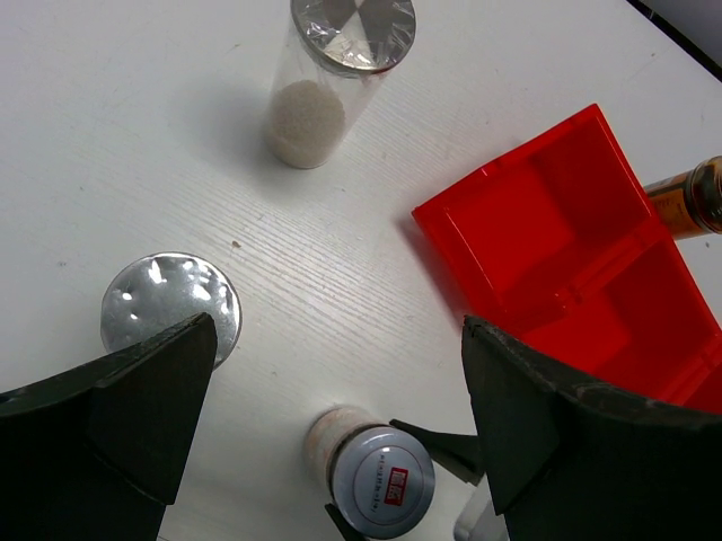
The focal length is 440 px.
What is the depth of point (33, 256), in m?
0.301
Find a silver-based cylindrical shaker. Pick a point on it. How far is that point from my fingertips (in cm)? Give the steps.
Where the fingertips would meet: pixel (336, 324), depth ≈ 14.9 cm
Silver-based cylindrical shaker: pixel (375, 468), depth ≈ 25.4 cm
Forward = object depth - fingertip depth = 25.4 - 14.9 = 10.5 cm
Right of the fingertips ≈ 1.8 cm
Down from the fingertips ≈ 9.5 cm
Distance = sqrt(forward^2 + right^2 + down^2) = sqrt(10.5^2 + 1.8^2 + 9.5^2) = 14.3 cm
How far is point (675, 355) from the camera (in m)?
0.387
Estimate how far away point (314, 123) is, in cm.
29.4
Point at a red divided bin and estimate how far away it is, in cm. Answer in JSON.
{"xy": [553, 239], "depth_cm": 43.6}
